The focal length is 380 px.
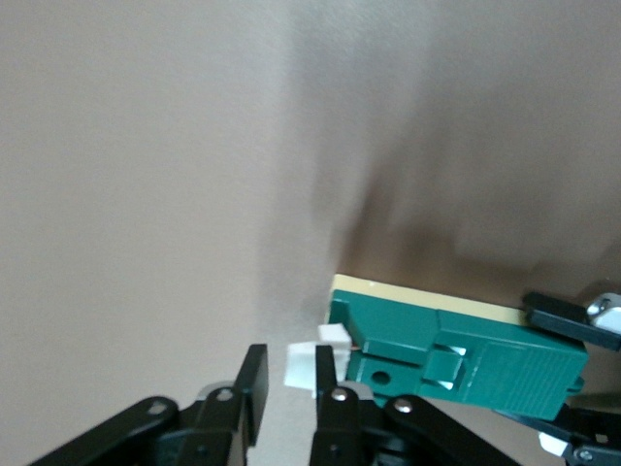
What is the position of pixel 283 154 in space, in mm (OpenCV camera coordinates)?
(-14, -39, 182)

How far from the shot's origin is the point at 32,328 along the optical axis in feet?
0.851

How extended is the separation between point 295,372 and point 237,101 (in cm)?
12.6

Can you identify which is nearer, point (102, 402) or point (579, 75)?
point (579, 75)

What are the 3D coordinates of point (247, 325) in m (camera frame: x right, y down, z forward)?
(-0.039, 0.055, 0.226)

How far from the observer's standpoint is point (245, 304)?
220mm

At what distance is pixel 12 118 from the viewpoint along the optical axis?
20.0 centimetres

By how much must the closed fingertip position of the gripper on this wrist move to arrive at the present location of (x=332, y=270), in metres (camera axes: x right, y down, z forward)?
(0.021, -0.041, 0.038)

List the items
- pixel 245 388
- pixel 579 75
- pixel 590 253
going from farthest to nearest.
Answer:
pixel 590 253 > pixel 579 75 > pixel 245 388

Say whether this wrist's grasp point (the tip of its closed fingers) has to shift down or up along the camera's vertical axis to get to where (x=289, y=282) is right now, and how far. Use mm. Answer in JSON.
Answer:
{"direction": "up", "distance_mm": 33}

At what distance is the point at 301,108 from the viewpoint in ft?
0.567

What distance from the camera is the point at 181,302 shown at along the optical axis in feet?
0.747

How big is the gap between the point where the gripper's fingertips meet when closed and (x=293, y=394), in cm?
8.8

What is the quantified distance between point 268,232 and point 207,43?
94mm

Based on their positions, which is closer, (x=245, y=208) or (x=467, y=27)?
(x=467, y=27)

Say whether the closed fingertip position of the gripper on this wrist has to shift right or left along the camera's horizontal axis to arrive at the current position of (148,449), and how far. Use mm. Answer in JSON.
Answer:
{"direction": "left", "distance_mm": 35}

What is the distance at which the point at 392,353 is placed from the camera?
0.163 metres

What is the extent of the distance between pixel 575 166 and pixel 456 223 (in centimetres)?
5.5

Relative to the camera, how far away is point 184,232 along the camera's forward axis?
0.685 ft

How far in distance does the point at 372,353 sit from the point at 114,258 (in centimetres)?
16.1

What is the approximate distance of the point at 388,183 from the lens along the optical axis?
0.587 ft

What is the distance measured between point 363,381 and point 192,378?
0.135m

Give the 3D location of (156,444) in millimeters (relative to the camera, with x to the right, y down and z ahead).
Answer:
(-44, 59, 104)

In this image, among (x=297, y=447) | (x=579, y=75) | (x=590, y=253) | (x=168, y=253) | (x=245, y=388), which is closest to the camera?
(x=245, y=388)

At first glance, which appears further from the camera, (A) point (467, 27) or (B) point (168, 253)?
(B) point (168, 253)

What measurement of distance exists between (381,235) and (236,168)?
81 millimetres

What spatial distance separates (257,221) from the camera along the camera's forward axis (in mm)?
199
